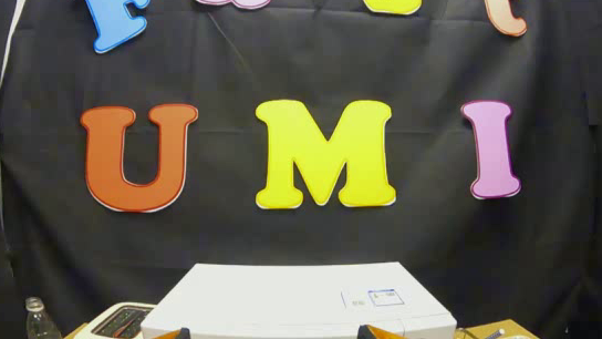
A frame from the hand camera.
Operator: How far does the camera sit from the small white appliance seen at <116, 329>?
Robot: Around 45.6 centimetres
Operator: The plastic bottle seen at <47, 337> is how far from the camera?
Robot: Around 39.1 centimetres
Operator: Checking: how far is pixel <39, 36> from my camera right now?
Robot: Around 76.2 centimetres
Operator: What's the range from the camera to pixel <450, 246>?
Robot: Around 83.2 centimetres
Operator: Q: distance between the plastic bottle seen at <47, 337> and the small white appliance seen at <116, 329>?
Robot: Around 12.5 centimetres
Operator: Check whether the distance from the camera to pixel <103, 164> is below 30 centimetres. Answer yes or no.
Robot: No
